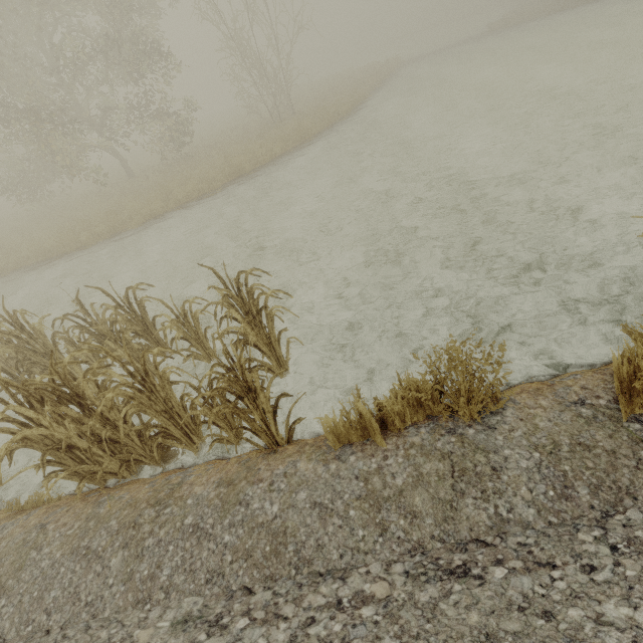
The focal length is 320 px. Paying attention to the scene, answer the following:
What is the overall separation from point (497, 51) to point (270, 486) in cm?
2878

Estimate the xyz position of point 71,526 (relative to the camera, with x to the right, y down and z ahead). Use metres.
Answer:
(-2.34, 1.93, 3.01)

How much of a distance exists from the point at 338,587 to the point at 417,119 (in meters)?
16.0

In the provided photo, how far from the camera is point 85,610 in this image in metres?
2.41

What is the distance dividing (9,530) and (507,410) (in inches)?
196

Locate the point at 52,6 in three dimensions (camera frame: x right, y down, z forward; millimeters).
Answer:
(-11827, -13861, 14148)

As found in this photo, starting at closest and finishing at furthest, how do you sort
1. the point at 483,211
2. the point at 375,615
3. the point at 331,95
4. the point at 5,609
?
the point at 375,615 → the point at 5,609 → the point at 483,211 → the point at 331,95

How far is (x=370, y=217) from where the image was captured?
7.87 m

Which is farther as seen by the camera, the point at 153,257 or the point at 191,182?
the point at 191,182

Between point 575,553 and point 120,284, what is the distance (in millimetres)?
10626

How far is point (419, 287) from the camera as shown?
536 cm

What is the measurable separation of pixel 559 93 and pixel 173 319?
14.3 m

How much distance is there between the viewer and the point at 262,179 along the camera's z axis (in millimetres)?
13172

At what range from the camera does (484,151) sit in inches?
353

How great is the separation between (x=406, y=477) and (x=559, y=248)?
4.71 meters

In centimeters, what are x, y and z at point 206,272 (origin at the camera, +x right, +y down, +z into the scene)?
(-294, -124, 821)

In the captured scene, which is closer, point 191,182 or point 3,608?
point 3,608

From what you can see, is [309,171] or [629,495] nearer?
[629,495]

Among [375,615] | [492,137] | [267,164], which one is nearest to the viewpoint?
[375,615]

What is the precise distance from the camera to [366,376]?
431cm

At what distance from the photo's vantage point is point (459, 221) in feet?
21.5

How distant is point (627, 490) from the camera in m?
2.02

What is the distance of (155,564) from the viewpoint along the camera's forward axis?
2.50m
